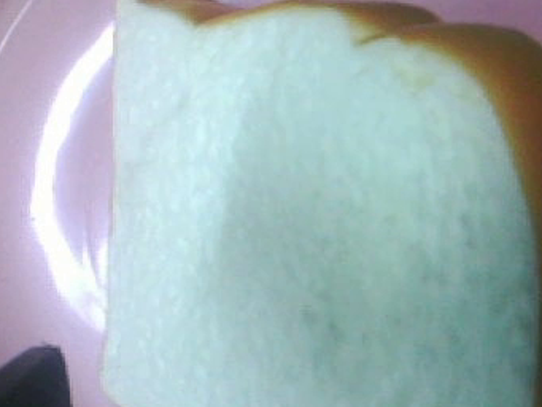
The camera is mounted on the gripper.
Which one is closer up, the spot at 50,360 or the spot at 85,32?
Answer:
the spot at 50,360
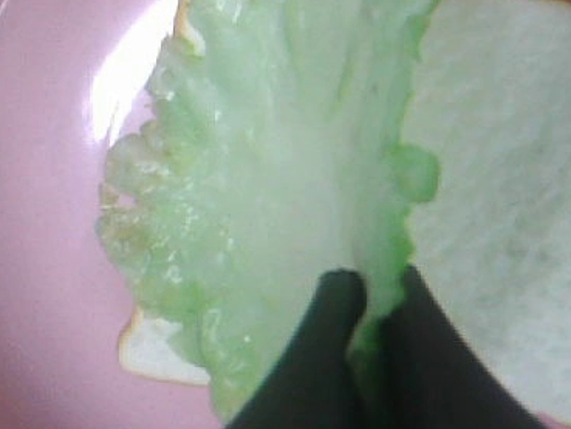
Which one is closer up, the spot at 206,157 or the spot at 570,389?
Answer:
the spot at 206,157
